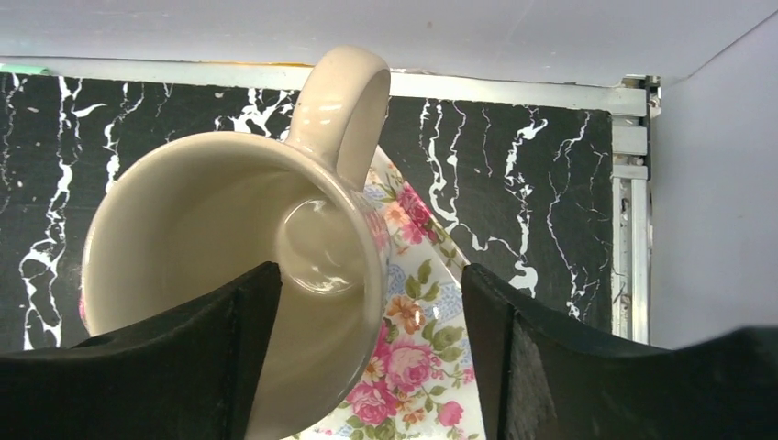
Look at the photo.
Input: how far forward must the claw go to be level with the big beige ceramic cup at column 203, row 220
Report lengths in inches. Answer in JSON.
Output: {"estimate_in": 0.5}
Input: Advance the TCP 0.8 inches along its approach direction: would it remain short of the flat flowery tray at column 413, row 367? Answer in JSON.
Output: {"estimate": false}
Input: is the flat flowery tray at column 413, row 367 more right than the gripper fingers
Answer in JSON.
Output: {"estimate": true}
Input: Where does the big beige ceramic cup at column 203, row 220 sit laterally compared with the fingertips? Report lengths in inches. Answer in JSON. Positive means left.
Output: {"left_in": 2.4}
